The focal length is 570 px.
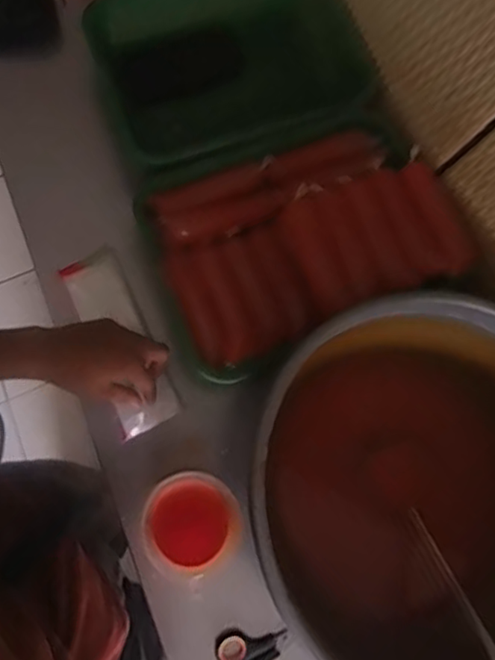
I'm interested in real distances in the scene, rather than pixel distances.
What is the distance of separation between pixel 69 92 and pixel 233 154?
275 millimetres

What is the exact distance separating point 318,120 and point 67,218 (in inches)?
14.04

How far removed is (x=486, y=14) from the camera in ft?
1.75

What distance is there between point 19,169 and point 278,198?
360mm

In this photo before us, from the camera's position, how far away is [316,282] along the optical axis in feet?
2.10

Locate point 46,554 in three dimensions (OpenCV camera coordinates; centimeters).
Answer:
(-17.5, 18.8, 52.3)

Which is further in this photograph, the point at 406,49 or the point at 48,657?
the point at 406,49

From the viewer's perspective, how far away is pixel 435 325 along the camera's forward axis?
0.71m

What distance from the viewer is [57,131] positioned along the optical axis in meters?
0.75

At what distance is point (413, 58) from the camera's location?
2.158ft

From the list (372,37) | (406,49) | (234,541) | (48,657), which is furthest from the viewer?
(372,37)

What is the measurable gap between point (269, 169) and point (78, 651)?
1.717 feet

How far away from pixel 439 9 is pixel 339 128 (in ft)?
0.57

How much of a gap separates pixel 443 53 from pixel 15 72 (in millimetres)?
577

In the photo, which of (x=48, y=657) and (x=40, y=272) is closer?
(x=48, y=657)

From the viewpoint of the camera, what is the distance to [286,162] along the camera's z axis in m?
0.70

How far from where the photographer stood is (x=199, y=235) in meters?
0.69

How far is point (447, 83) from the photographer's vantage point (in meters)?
0.63

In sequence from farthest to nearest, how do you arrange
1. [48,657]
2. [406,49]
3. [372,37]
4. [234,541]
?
[372,37]
[406,49]
[234,541]
[48,657]

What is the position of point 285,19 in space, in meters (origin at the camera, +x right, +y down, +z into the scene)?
(0.057, -0.449, 0.761)

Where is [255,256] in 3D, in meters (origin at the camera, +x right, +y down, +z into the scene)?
(0.009, -0.093, 0.693)

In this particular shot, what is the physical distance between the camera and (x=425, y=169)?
0.70m

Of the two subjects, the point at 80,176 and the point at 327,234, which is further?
the point at 80,176
